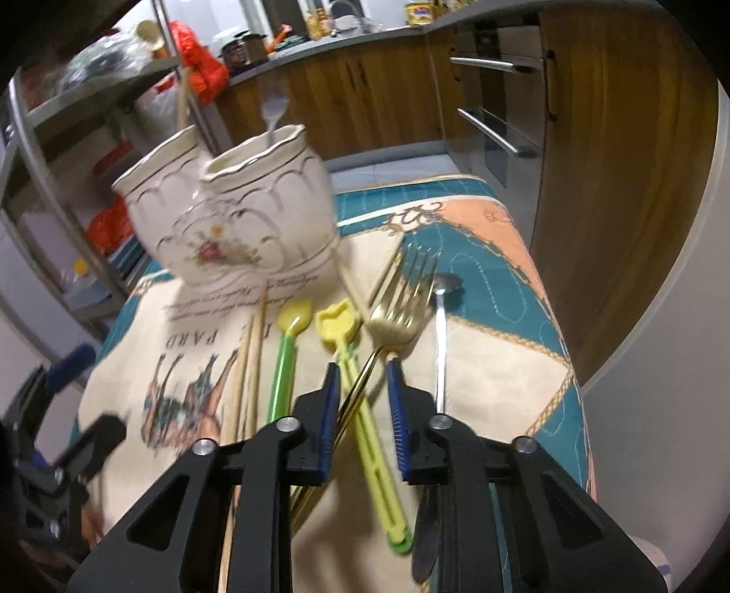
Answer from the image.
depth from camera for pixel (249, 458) ~2.4 inches
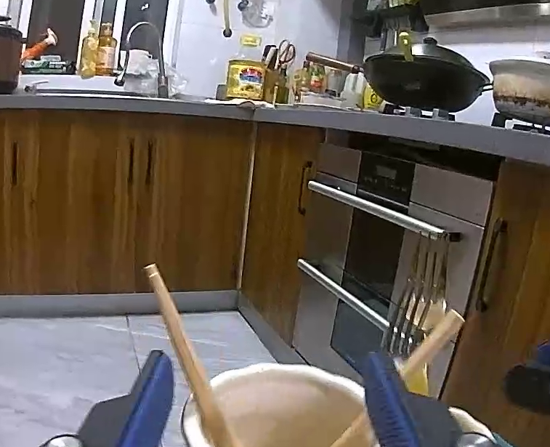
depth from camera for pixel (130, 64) ~68.6 inches
